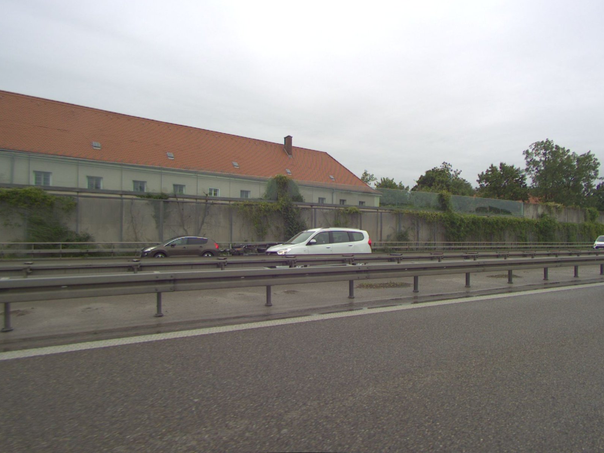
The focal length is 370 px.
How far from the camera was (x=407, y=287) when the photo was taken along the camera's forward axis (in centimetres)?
925

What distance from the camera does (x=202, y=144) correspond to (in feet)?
121

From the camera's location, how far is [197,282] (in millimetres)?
6198

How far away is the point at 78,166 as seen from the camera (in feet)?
91.5

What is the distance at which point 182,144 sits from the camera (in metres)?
35.3

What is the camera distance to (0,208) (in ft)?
71.6

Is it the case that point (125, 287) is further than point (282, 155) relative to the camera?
No

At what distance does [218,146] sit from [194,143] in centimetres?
239

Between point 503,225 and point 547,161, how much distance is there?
69.7 feet

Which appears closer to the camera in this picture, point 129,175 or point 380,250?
point 380,250

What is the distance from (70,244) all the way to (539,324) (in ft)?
80.1

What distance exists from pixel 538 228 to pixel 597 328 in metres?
52.1

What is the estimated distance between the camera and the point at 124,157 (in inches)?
1188

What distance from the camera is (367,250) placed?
12.3m

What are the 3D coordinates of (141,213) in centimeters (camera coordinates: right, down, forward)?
(-1097, -84, 2561)

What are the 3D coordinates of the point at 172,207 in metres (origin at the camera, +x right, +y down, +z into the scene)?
(-9.26, -1.31, 26.67)

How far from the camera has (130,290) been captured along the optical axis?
5667mm

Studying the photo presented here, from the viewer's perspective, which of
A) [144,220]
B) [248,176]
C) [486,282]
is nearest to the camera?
[486,282]

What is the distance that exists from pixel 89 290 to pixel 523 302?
312 inches

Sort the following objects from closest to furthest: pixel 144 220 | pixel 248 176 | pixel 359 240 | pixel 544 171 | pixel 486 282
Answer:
pixel 486 282, pixel 359 240, pixel 144 220, pixel 248 176, pixel 544 171

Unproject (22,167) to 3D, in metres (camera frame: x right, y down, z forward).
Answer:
(-19.22, -3.92, 25.88)

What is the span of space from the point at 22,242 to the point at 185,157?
15.0 metres
